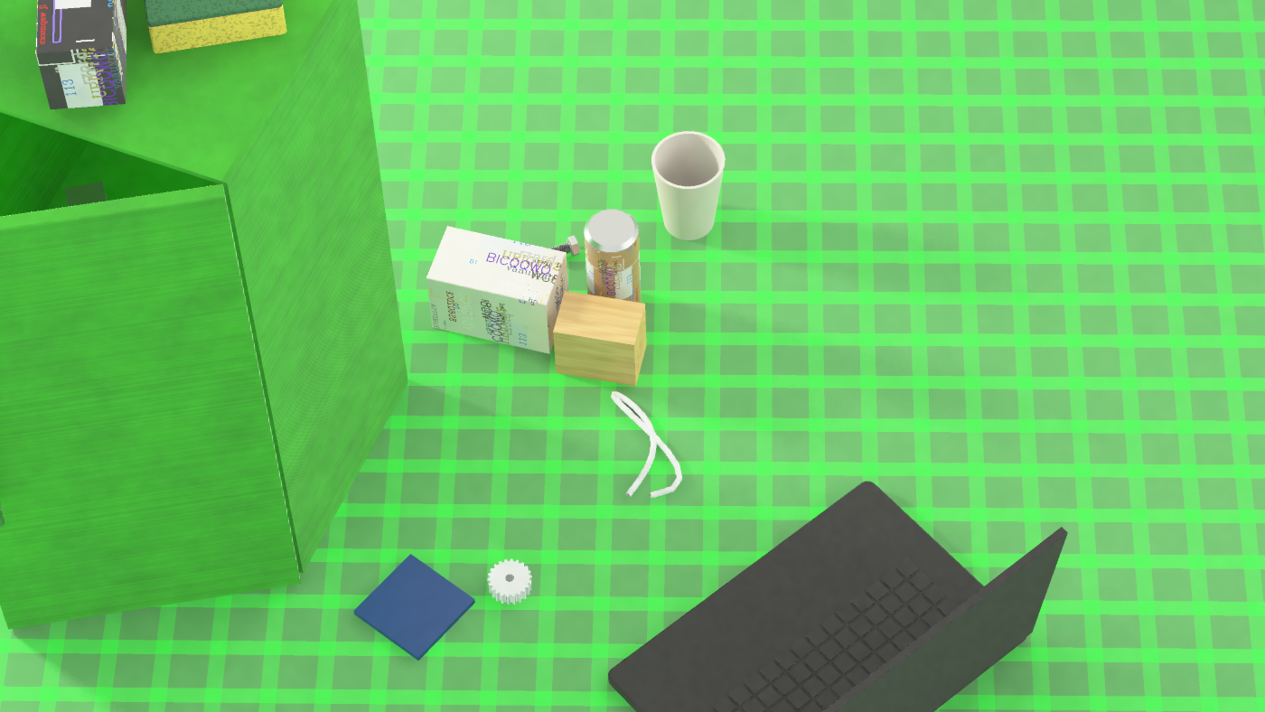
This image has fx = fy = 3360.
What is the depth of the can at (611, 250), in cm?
347.5
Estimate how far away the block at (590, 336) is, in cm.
328.8
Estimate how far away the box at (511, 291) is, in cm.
331.0
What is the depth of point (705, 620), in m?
3.141
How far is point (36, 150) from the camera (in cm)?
301.0
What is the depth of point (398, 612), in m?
3.159
